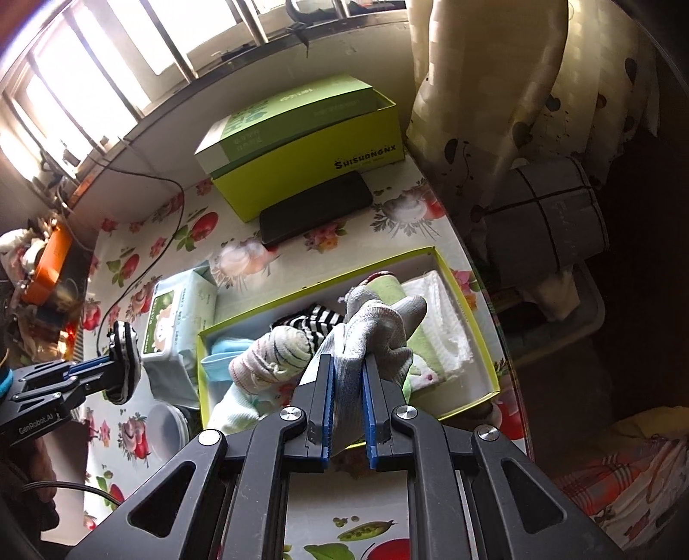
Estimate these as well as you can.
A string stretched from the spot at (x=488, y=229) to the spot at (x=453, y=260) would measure 0.259 m.
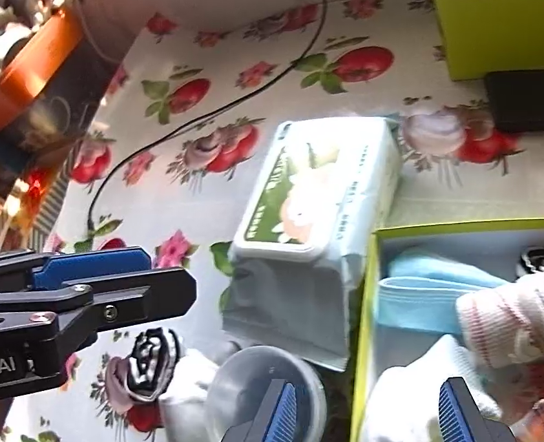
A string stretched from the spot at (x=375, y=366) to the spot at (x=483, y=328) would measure 0.074 m.
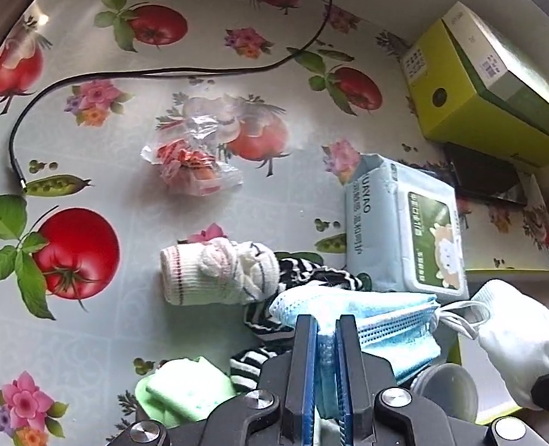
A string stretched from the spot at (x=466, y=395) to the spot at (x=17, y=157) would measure 0.406 m.
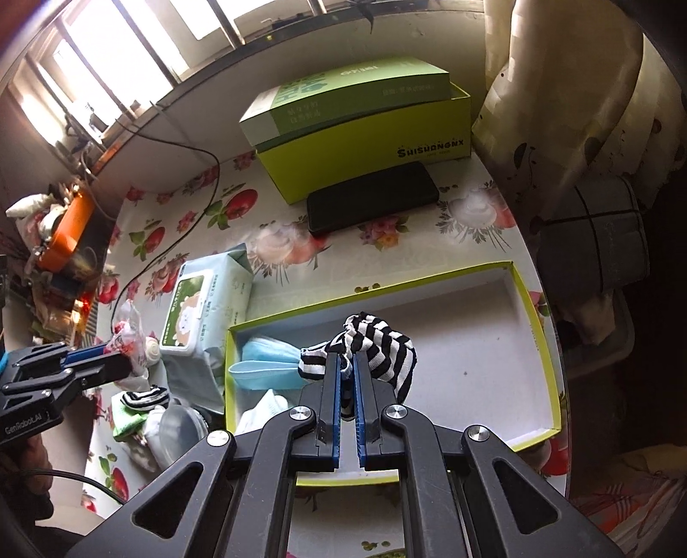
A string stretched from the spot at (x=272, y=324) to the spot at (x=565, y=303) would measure 0.537 m.
